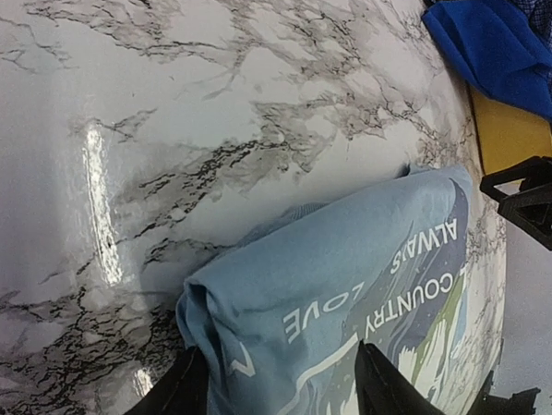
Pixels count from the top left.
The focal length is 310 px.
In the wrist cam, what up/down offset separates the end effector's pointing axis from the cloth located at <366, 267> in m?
0.005m up
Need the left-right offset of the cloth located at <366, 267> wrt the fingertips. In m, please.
0.038m to the right
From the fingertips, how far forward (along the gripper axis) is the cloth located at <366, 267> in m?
about 0.045m
